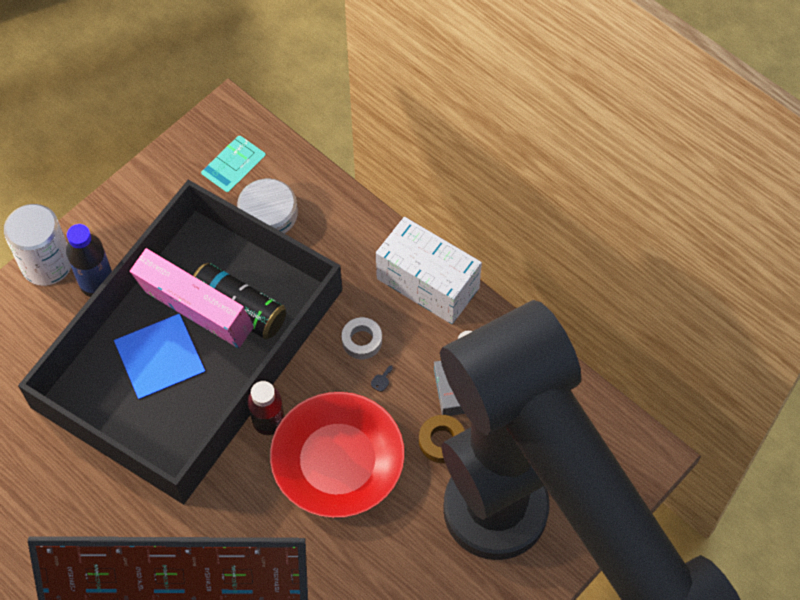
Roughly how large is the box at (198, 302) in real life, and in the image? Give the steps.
Physical span ≈ 17.8 cm
Endpoints: (135, 264), (249, 332)
Span in pixels = √((249 − 135)² + (332 − 264)²) = 133 px
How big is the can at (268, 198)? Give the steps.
Physical span ≈ 8.7 cm
Endpoints: (246, 186), (296, 215)
Span in pixels = √((296 − 246)² + (215 − 186)²) = 58 px
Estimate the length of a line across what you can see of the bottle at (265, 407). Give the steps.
Physical span ≈ 4.3 cm
Endpoints: (250, 411), (282, 404)
Span in pixels = √((282 − 250)² + (411 − 404)²) = 33 px
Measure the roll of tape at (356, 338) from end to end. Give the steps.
Physical span ≈ 5.4 cm
Endpoints: (342, 338), (381, 338)
Span in pixels = 381 − 342 = 39 px
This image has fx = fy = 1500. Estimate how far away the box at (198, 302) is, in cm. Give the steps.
Distance from the camera = focal length × physical span ÷ span in pixels = 1500 × 17.8 ÷ 133 = 200.8 cm
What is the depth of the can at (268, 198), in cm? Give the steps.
Distance from the camera = focal length × physical span ÷ span in pixels = 1500 × 8.7 ÷ 58 = 225.0 cm
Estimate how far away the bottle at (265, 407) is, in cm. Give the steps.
Distance from the camera = focal length × physical span ÷ span in pixels = 1500 × 4.3 ÷ 33 = 195.5 cm
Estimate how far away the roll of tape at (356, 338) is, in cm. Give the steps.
Distance from the camera = focal length × physical span ÷ span in pixels = 1500 × 5.4 ÷ 39 = 207.7 cm
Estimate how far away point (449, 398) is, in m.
2.027
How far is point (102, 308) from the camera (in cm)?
208.3
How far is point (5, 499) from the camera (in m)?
1.995
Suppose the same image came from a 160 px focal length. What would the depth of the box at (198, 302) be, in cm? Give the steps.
Distance from the camera = focal length × physical span ÷ span in pixels = 160 × 17.8 ÷ 133 = 21.4 cm
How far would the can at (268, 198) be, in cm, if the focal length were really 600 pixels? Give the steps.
Distance from the camera = focal length × physical span ÷ span in pixels = 600 × 8.7 ÷ 58 = 90.0 cm
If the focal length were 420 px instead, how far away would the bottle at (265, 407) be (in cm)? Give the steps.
Distance from the camera = focal length × physical span ÷ span in pixels = 420 × 4.3 ÷ 33 = 54.7 cm
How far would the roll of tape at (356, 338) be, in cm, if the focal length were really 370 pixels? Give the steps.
Distance from the camera = focal length × physical span ÷ span in pixels = 370 × 5.4 ÷ 39 = 51.2 cm
